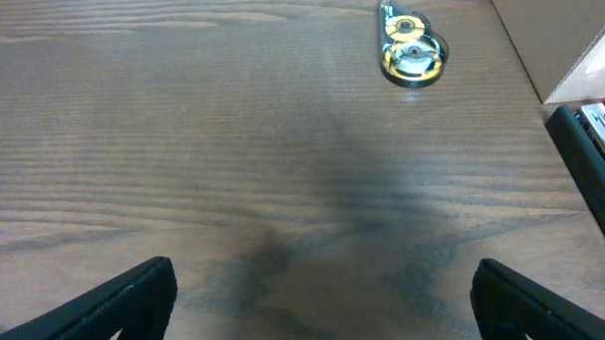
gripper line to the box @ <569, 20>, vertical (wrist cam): 0.064 m up
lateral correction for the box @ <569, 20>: 0.146 m right
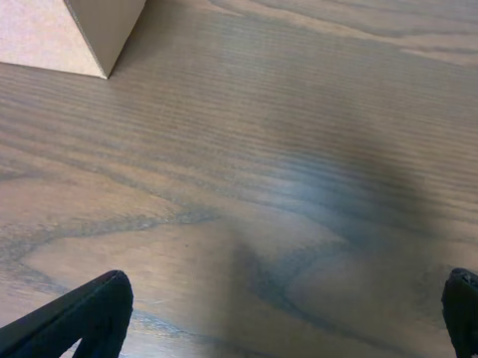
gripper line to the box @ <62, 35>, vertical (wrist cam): 0.069 m up
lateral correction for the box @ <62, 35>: 0.143 m left
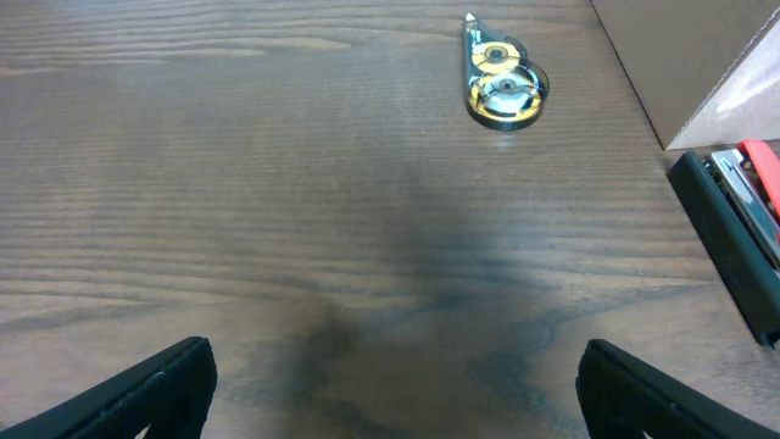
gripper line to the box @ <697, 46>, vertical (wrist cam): 0.064 m up
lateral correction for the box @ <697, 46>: 0.146 m right
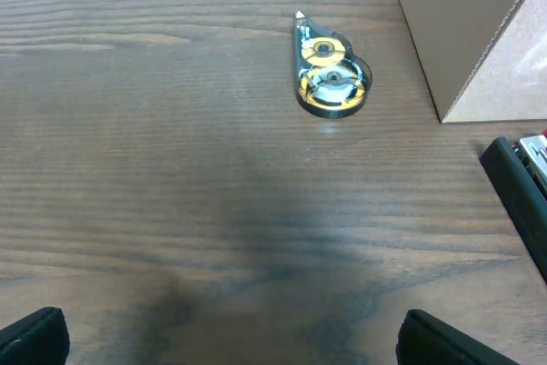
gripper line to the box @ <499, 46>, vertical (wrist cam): 0.064 m up
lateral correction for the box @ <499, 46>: 0.126 m right
